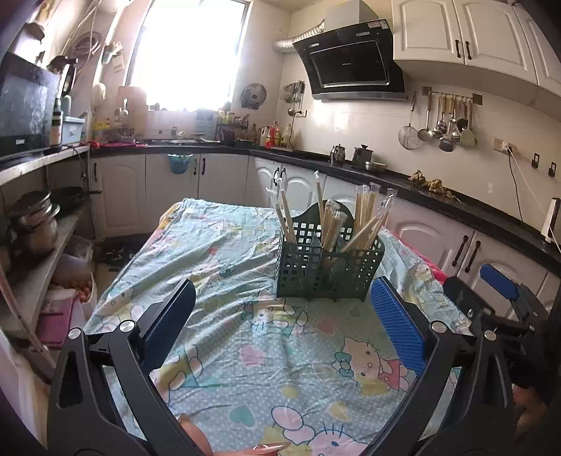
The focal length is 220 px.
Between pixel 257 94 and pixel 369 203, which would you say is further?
pixel 257 94

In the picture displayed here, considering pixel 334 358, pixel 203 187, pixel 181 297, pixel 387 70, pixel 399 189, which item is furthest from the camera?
pixel 203 187

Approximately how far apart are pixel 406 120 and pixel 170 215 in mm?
1475

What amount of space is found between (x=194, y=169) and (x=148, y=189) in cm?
37.1

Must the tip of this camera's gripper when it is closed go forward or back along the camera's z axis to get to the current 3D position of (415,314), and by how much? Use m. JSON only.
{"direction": "back", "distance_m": 0.055}

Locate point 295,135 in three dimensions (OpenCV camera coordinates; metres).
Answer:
(0.154, -0.885, 2.060)

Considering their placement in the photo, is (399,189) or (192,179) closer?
(399,189)

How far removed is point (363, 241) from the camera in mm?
379

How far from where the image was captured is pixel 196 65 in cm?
161.5

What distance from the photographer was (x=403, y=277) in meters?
0.442

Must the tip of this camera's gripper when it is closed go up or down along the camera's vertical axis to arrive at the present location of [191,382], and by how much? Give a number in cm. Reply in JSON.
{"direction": "down", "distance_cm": 14.7}

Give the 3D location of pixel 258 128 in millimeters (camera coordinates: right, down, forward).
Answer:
(-228, -1028, 2171)

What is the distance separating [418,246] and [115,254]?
5.797 feet

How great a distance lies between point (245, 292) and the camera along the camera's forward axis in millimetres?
358

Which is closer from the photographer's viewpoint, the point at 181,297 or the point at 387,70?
the point at 181,297

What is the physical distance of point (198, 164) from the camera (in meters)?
1.477

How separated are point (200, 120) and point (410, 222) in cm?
195.6

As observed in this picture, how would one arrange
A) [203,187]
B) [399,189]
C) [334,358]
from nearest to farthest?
[334,358]
[399,189]
[203,187]

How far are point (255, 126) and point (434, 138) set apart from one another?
1725mm

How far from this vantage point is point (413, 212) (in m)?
0.753

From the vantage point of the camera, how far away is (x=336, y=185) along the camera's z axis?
1.071 meters

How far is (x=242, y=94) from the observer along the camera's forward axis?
1.957 m

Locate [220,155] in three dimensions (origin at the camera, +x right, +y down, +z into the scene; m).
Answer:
(-0.454, -0.518, 1.559)

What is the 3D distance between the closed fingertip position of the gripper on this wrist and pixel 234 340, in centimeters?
18.7

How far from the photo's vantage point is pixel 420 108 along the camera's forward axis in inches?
41.64

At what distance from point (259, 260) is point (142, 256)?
25.8 cm

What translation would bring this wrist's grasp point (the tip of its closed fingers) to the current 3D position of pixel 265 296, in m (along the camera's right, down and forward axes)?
(-0.025, 0.090, 0.228)
